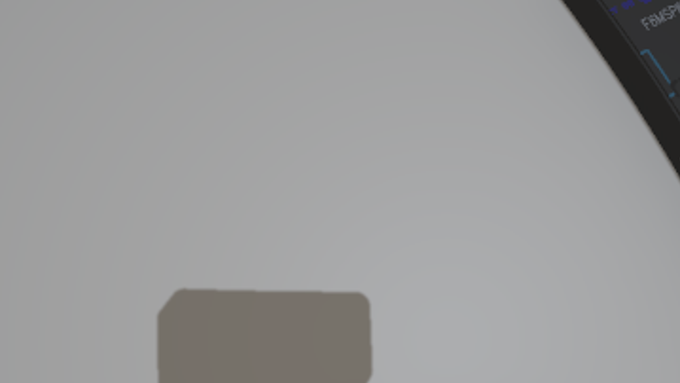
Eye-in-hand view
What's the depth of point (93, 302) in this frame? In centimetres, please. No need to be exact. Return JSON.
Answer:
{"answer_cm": 15}
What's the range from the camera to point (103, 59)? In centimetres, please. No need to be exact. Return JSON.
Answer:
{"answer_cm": 17}
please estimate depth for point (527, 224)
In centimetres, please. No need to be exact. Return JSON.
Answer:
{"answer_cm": 15}
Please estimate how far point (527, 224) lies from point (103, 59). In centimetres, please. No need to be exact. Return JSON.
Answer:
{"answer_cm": 14}
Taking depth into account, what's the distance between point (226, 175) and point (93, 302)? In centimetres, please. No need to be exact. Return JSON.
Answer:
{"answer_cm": 5}
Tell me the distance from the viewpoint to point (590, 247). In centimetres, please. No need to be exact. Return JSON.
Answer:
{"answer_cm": 15}
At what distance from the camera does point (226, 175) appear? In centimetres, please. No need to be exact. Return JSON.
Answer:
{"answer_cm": 16}
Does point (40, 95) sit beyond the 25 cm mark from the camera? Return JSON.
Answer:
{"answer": false}
